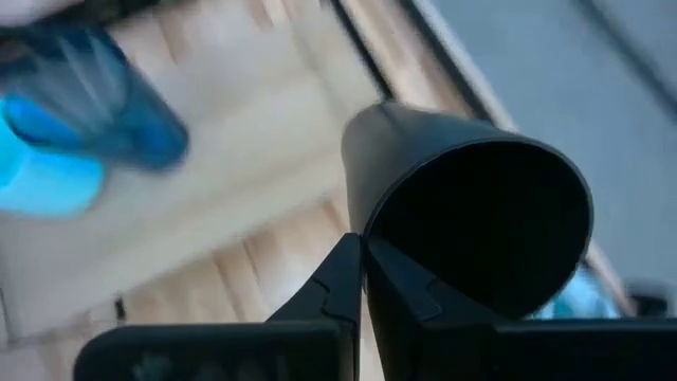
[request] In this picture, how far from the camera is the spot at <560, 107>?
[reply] 1.3 meters
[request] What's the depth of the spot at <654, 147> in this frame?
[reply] 1.3 meters
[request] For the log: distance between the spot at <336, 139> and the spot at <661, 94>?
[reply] 1.6 meters
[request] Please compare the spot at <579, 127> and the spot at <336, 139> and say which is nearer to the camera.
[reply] the spot at <336, 139>
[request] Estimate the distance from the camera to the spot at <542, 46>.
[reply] 1.4 meters
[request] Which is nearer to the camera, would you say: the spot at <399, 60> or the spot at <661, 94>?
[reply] the spot at <399, 60>
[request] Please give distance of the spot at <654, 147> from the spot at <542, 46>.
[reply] 0.6 meters
